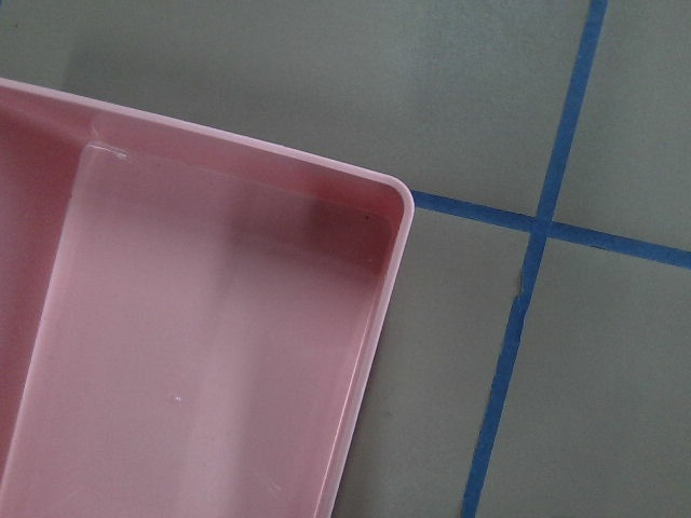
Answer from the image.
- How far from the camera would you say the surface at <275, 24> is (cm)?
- 33.2 cm
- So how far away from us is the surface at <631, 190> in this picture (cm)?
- 30.5 cm
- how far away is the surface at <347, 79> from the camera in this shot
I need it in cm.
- 32.6 cm
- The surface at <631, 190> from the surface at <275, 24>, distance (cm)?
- 25.0 cm
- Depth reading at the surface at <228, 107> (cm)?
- 33.5 cm
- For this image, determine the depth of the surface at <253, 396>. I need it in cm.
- 33.2 cm
